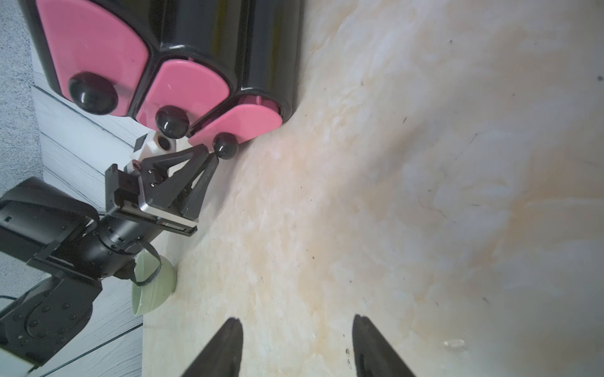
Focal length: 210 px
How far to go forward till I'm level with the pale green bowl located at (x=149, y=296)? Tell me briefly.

20.6 cm in the pointing direction.

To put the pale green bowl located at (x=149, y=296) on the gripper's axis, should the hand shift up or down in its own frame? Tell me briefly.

Move the gripper down.

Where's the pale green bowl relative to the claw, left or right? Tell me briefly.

Pretty sure it's left.

